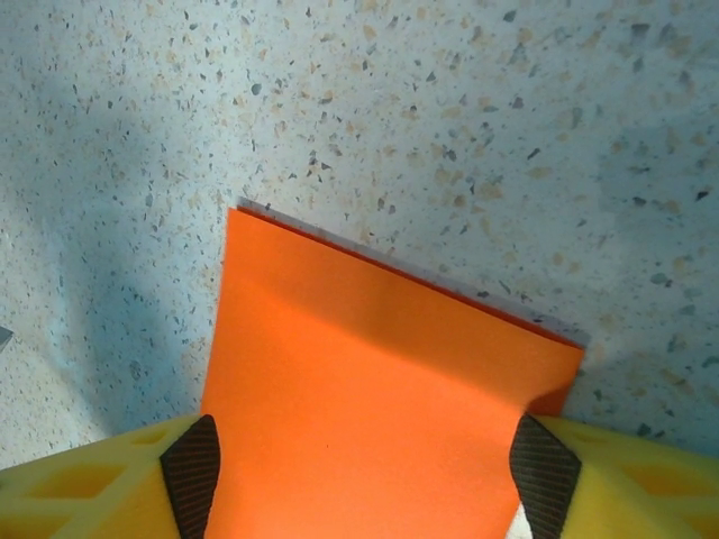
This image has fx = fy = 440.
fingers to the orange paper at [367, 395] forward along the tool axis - 2 centimetres
